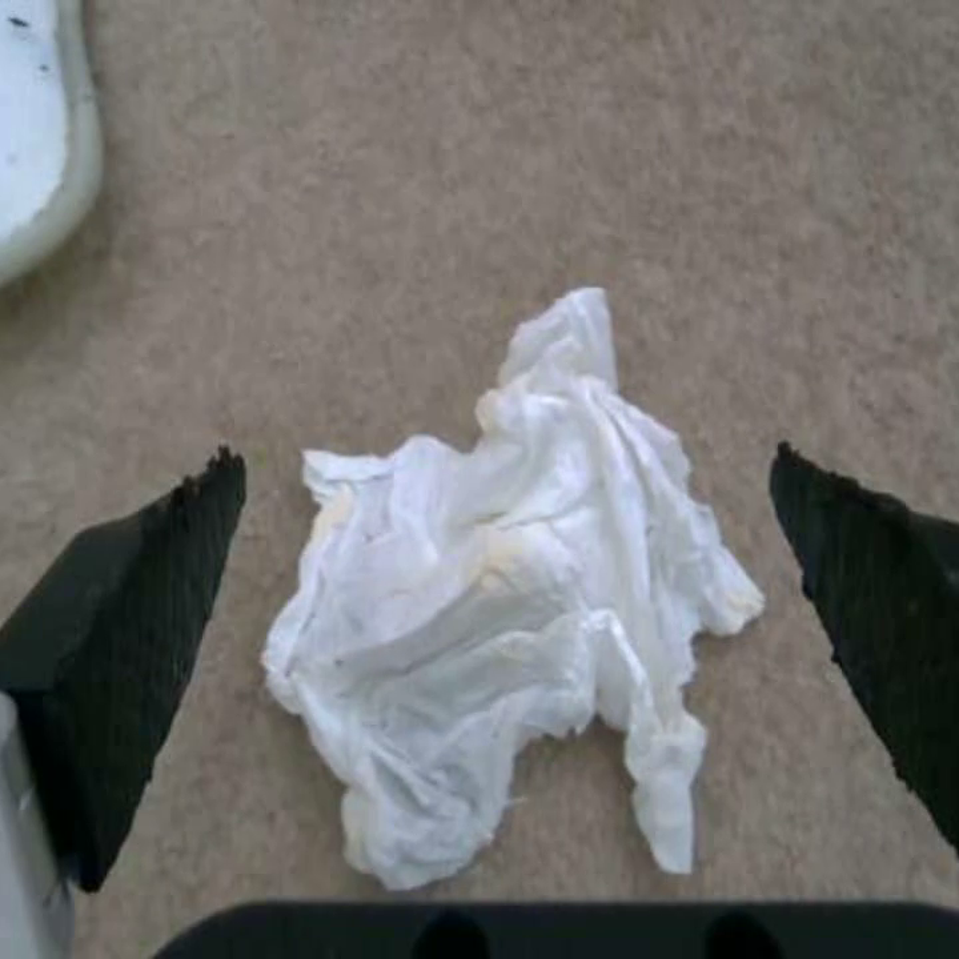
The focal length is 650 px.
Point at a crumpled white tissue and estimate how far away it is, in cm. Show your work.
Position in the image: (500, 600)
Edges: (315, 747), (721, 533)
Apparent size = √((721 − 315)² + (747 − 533)²) = 459 px
True size ≈ 11.2 cm
Distance from the camera = focal length × true size / apparent size = 650 × 11.2 / 459 = 15.9 cm
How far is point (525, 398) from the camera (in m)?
0.161
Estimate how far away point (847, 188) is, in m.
0.232
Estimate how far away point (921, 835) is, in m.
0.158
